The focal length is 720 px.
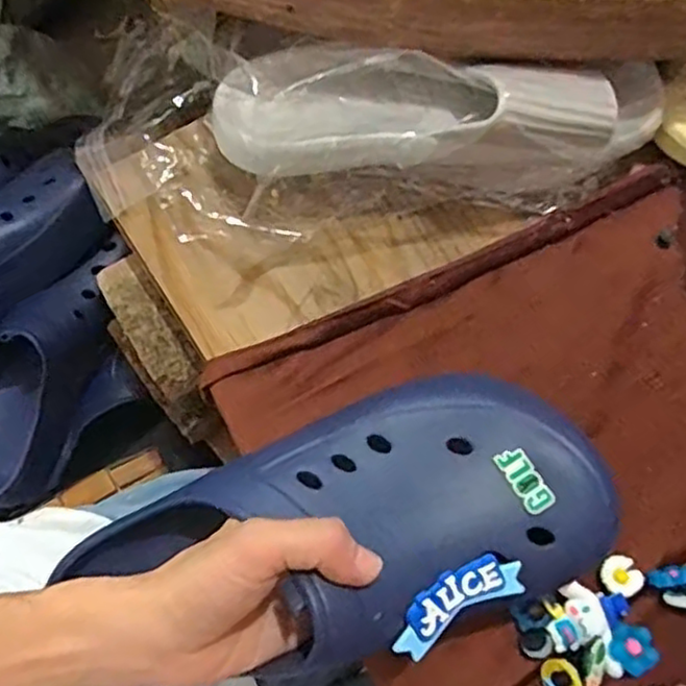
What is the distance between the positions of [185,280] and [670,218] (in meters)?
0.307

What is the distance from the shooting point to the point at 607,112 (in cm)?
40.3

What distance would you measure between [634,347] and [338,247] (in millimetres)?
188

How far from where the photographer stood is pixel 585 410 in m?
0.418

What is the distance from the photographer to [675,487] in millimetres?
408

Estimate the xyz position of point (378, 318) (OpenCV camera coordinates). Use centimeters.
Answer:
(2.2, -1.5, 43.0)

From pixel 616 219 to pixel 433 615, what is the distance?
27.9cm

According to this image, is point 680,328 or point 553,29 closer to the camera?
point 553,29

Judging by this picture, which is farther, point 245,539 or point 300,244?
point 300,244

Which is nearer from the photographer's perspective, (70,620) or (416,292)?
(70,620)

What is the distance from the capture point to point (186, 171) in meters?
0.456

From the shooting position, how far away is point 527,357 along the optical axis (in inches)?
16.76

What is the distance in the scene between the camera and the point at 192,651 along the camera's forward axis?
293mm

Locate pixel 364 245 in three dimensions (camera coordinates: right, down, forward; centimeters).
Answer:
(1.3, -6.0, 44.6)

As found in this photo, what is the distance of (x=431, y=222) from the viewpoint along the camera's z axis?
0.455m

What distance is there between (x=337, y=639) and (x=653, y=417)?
0.235m

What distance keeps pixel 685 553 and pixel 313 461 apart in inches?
8.52

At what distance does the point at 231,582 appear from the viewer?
0.281m

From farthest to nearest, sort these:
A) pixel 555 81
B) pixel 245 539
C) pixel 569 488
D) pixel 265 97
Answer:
1. pixel 265 97
2. pixel 555 81
3. pixel 569 488
4. pixel 245 539

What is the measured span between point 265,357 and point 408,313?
0.089m

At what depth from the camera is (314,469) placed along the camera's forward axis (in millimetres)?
340

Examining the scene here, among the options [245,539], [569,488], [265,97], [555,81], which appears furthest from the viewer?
[265,97]

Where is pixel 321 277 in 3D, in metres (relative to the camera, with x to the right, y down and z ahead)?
(-0.013, -0.040, 0.440)
